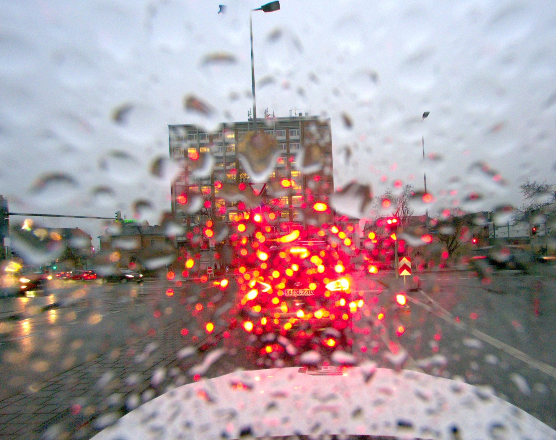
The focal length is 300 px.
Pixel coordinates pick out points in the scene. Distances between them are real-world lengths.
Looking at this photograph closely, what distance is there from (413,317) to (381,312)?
4.25ft

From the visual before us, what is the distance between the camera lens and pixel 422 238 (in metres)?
11.5

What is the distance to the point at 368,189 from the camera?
15308 mm

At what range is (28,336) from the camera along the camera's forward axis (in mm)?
7252

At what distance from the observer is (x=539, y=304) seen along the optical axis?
727cm

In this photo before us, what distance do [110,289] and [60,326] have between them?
5424 centimetres

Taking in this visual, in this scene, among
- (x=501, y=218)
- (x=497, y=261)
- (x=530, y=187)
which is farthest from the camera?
(x=501, y=218)

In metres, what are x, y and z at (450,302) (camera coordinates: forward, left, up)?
(10.58, -6.79, -3.15)

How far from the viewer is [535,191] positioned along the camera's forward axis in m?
40.7

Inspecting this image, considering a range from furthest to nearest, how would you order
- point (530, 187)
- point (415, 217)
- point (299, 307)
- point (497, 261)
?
point (530, 187) → point (497, 261) → point (415, 217) → point (299, 307)

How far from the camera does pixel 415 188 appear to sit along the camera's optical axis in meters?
14.5

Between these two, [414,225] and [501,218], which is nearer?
[414,225]

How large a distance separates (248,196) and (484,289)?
10.1m

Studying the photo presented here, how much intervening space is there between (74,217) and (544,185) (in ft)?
185

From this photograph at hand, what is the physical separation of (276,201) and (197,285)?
1923 centimetres

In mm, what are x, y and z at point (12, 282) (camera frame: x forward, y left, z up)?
(19250, 15123, -3703)

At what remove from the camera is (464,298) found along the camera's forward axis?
8684 mm

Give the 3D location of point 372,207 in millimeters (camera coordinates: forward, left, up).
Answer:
(15375, -5095, 639)

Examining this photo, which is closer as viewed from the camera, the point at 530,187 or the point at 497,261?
the point at 497,261

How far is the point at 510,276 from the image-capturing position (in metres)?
13.2

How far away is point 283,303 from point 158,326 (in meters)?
3.82

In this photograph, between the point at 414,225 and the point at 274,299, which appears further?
the point at 414,225

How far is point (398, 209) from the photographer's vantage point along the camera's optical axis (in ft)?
49.0
